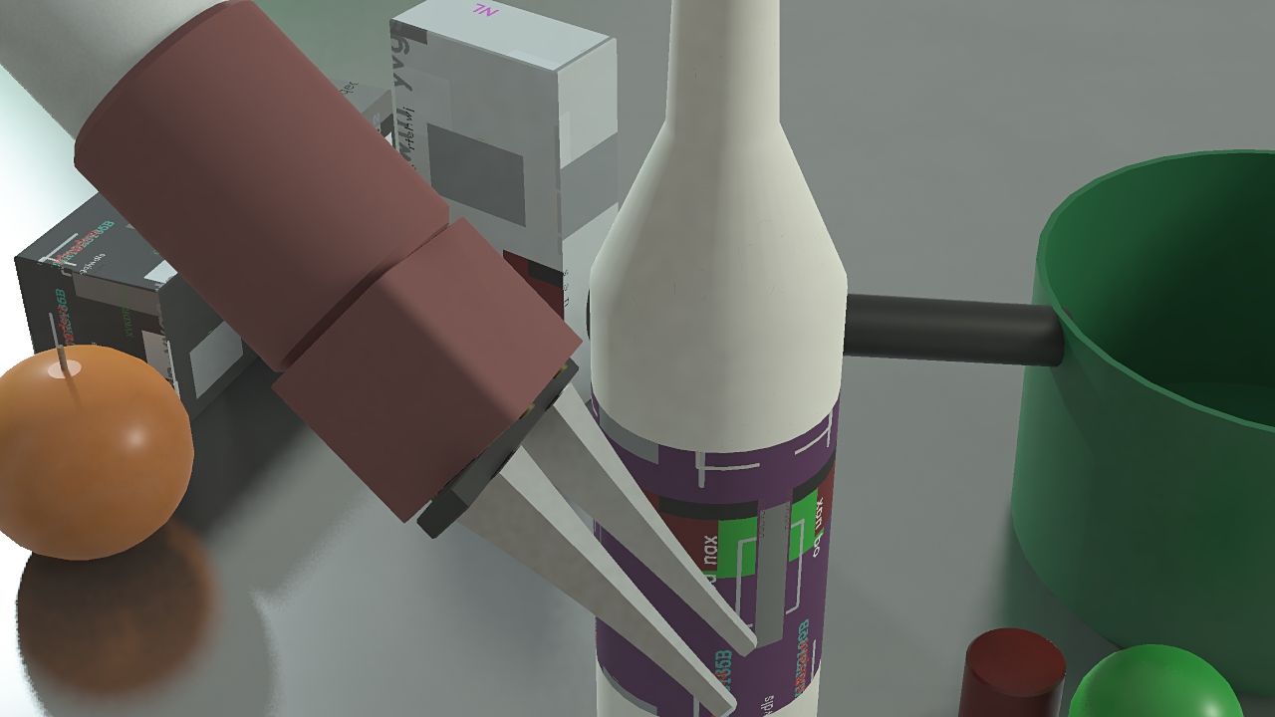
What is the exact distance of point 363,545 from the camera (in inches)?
29.95

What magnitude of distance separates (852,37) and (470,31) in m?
0.423

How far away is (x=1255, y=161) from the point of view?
78.6cm

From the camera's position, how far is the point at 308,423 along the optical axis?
0.457 meters

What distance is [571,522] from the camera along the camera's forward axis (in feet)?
1.519

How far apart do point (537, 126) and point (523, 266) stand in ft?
0.223

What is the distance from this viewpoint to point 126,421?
716 mm

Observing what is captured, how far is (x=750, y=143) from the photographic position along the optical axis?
53.2 centimetres

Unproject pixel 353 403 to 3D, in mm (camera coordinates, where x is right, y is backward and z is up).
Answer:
(-66, -452, -11)

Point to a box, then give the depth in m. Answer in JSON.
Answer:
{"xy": [515, 138], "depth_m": 0.766}

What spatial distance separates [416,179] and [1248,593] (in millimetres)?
351

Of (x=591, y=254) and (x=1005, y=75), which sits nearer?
(x=591, y=254)

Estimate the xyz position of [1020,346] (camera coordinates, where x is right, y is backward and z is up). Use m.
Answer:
(0.134, -0.681, 0.004)

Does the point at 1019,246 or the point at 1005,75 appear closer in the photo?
the point at 1019,246

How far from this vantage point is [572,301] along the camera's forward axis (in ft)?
2.625

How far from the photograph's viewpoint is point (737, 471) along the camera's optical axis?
0.567m

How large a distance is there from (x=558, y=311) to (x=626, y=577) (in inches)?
13.37

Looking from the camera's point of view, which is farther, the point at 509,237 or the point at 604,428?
the point at 509,237
